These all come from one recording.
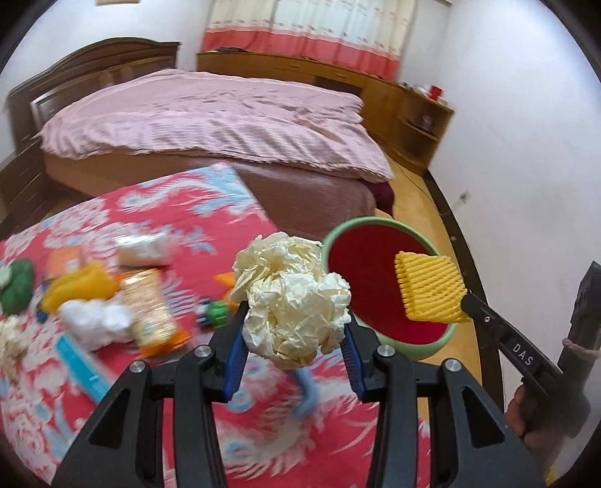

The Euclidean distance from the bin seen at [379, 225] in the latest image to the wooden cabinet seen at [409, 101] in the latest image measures 2.371 meters.
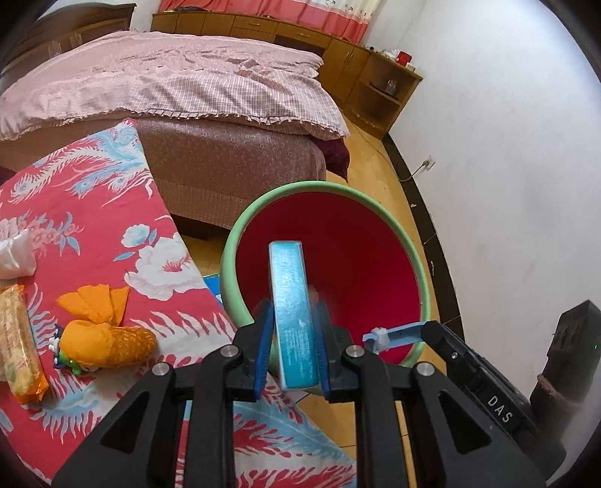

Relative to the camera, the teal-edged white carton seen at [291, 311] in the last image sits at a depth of 0.112 meters.
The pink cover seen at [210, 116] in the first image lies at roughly 0.715 meters from the camera.
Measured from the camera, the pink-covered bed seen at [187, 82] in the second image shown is 0.436 meters away.
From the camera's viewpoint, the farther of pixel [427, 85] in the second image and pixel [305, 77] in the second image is pixel [427, 85] in the second image.
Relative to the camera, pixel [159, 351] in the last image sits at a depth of 0.116 meters.
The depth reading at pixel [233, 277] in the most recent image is 0.182 meters.
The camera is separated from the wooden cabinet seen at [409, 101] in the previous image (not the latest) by 1.879 meters.
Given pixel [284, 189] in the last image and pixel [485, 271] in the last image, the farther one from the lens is pixel [485, 271] in the last image.
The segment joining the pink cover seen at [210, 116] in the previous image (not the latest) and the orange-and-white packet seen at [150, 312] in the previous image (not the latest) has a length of 0.795 meters.
